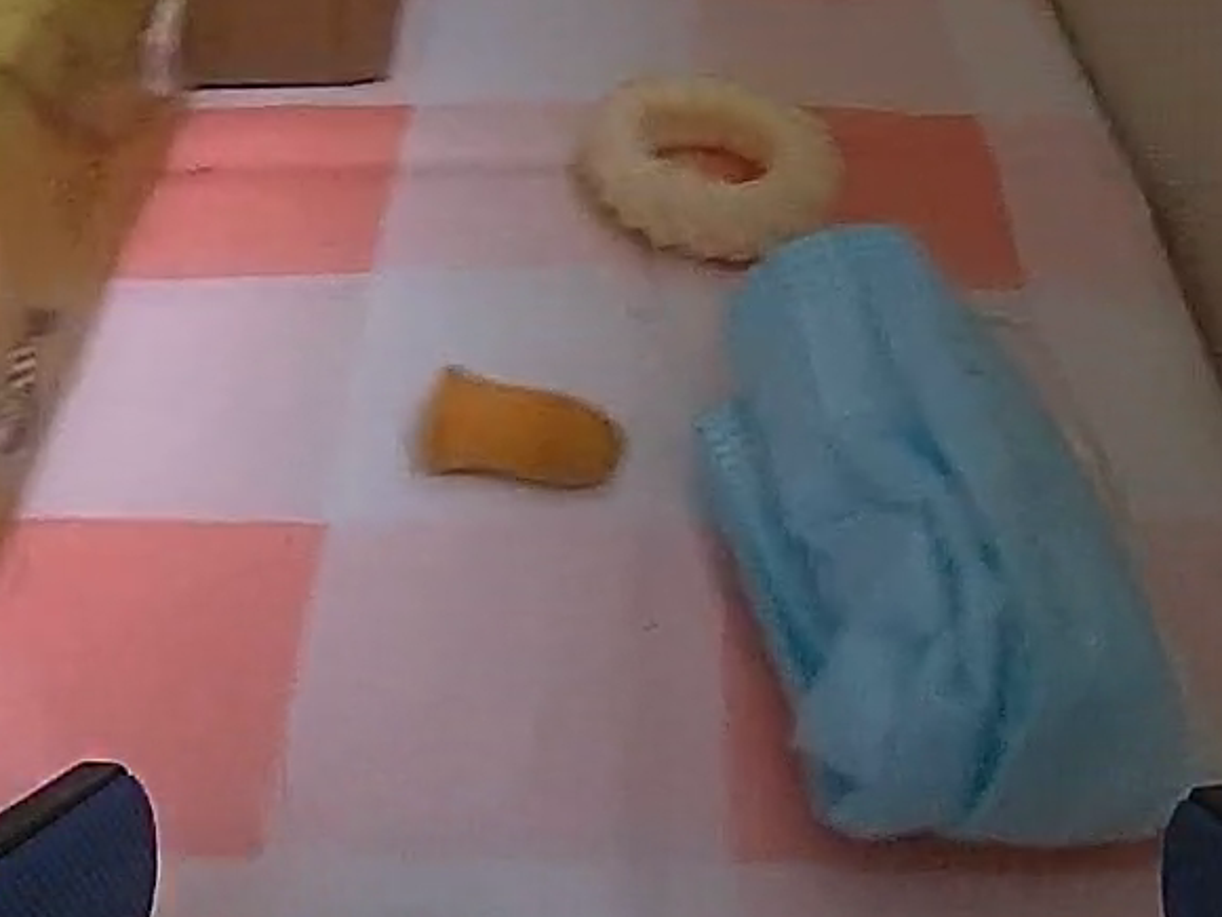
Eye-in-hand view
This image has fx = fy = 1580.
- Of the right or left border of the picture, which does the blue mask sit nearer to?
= right
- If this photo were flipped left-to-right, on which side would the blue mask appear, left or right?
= left
